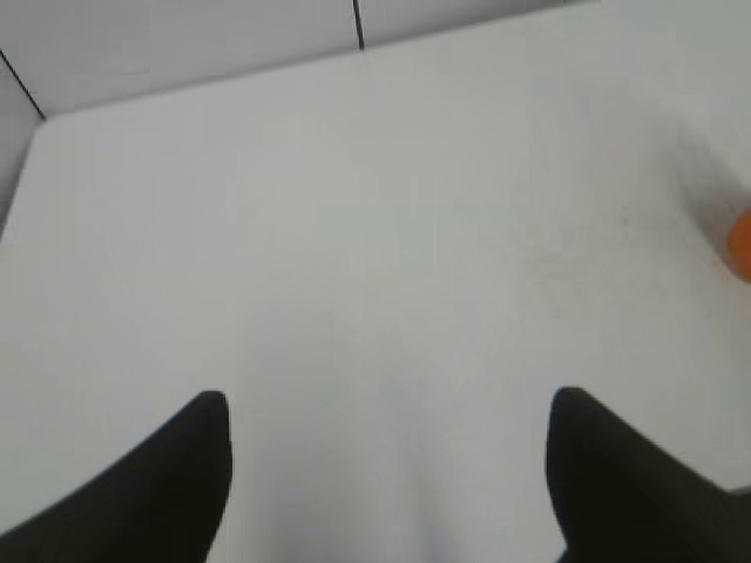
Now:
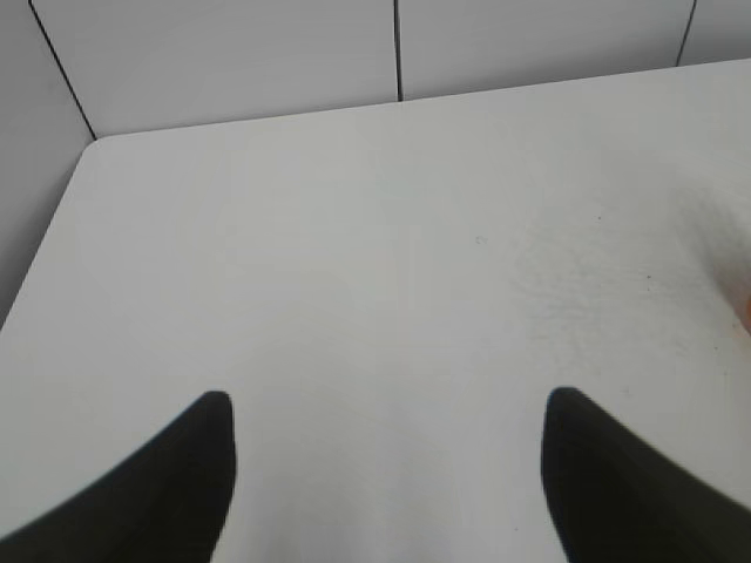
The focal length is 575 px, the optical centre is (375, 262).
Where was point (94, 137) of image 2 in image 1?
[42, 117]
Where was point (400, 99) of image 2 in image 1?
[362, 45]
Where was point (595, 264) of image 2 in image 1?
[573, 211]
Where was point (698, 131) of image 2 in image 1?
[671, 60]
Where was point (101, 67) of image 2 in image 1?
[39, 41]
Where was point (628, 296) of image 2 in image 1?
[607, 241]
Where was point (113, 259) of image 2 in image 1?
[76, 248]
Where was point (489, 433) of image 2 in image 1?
[477, 395]
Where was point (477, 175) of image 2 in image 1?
[446, 126]
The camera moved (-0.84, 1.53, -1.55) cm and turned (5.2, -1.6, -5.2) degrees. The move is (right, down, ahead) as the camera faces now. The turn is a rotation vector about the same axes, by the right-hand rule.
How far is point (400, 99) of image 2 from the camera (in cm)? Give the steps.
Match in image 1: (362, 45)
Lens distortion: small
With the camera's turn undone = (362, 45) rotated by (-5.2, 1.6, 5.2) degrees = (395, 103)
Disparity in x = 395 - 400 = -5 px, too small to triangulate
Depth ≈ 77.2 cm
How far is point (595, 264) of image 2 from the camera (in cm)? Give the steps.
Match in image 1: (573, 211)
Lens distortion: small
With the camera's turn undone = (573, 211) rotated by (-5.2, 1.6, 5.2) degrees = (592, 282)
Disparity in y = 282 - 264 = 18 px
Pixels from centre = 282 - 262 = 20 px
Depth = (focal length * move down - pixels from centre * move ahead) / disparity = (575 * 1.53 - 20 * (-1.55)) / 18 = (879.75 - (-31)) / 18 = 910.75 / 18 = 50.6 cm
